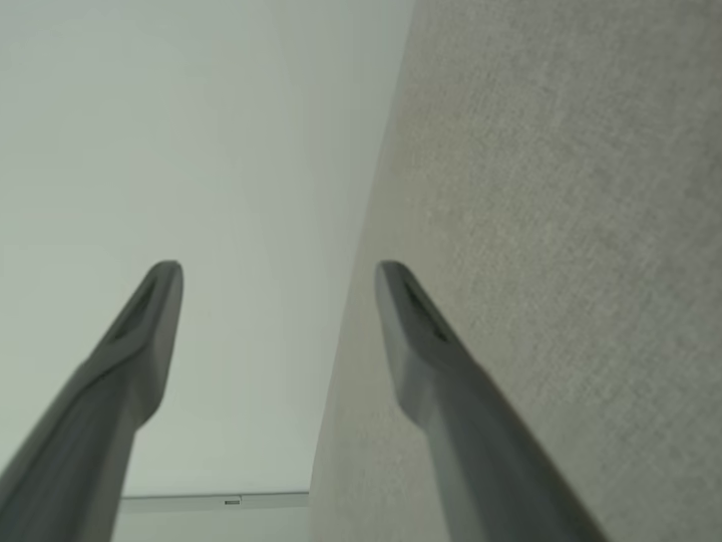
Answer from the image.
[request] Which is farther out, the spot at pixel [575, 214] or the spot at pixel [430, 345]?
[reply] the spot at pixel [575, 214]
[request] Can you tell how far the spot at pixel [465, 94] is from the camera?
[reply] ~242 millimetres
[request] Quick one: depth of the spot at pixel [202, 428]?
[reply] ~884 millimetres
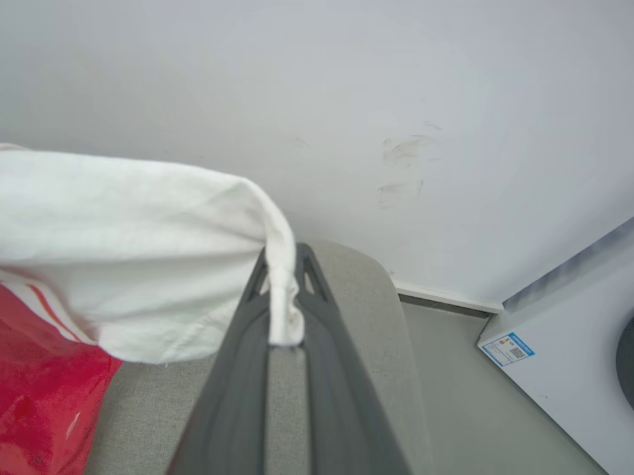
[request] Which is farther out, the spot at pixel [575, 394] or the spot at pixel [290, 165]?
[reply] the spot at pixel [575, 394]
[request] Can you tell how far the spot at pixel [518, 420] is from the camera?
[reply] ~845 millimetres
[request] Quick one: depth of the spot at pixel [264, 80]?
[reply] ~488 millimetres
